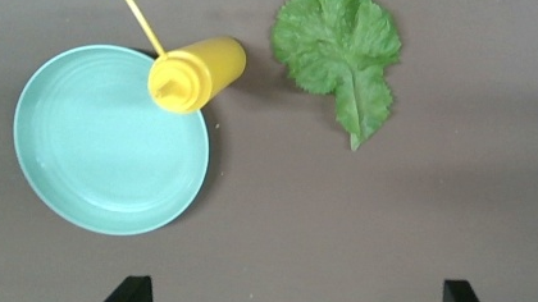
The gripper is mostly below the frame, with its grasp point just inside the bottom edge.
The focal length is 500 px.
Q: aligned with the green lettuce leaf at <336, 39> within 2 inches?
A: No
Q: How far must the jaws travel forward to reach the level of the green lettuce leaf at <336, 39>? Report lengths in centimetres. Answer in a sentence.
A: The green lettuce leaf at <336, 39> lies ahead of the gripper tips, along the gripper axis, by 33.1 centimetres.
